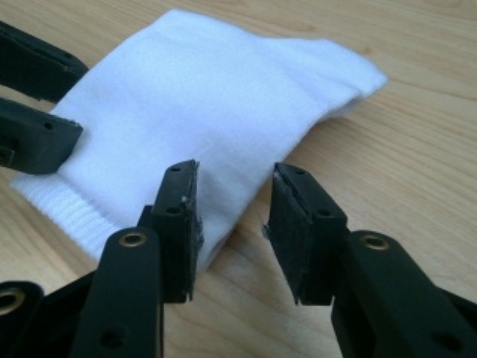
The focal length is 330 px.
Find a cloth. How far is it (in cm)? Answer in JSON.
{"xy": [209, 93], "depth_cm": 10.2}
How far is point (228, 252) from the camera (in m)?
0.120
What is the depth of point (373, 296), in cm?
5.4
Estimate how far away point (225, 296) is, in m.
0.112
